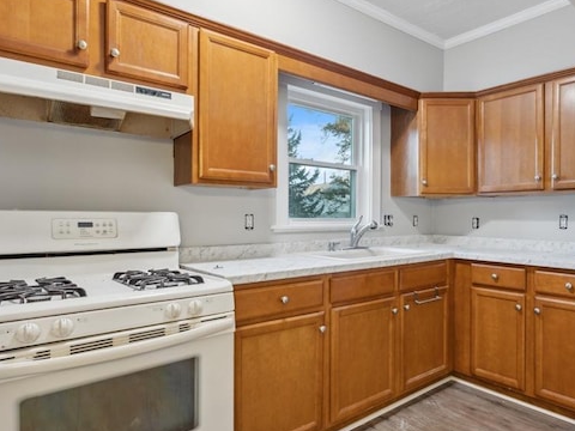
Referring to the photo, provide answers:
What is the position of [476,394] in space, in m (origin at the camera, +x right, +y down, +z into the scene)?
(1.27, 1.21, 2.70)

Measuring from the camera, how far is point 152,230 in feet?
6.61

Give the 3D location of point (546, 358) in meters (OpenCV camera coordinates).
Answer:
(1.56, 0.86, 2.40)

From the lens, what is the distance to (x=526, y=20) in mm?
3156

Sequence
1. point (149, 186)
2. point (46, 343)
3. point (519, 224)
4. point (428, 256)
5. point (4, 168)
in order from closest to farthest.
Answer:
point (46, 343)
point (4, 168)
point (149, 186)
point (428, 256)
point (519, 224)

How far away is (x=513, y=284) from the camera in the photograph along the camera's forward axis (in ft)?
8.37

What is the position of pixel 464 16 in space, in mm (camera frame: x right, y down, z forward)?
(1381, -1553, 3218)

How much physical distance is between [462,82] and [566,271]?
1932 mm

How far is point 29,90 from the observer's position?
1.51 meters

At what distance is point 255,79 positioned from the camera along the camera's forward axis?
224cm

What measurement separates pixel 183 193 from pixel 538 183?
236 cm

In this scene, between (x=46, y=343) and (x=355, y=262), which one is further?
(x=355, y=262)

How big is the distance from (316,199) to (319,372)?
52.9 inches

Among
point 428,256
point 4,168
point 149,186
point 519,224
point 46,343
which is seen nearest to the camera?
point 46,343

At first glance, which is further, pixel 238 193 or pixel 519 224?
pixel 519 224

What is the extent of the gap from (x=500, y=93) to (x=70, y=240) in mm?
2988

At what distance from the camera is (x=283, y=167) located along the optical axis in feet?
8.98

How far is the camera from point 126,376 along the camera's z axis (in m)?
1.37

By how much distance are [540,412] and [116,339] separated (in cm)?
249

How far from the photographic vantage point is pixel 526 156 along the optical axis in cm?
288

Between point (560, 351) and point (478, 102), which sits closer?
point (560, 351)

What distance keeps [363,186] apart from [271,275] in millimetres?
1671

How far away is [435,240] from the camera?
3.71 metres
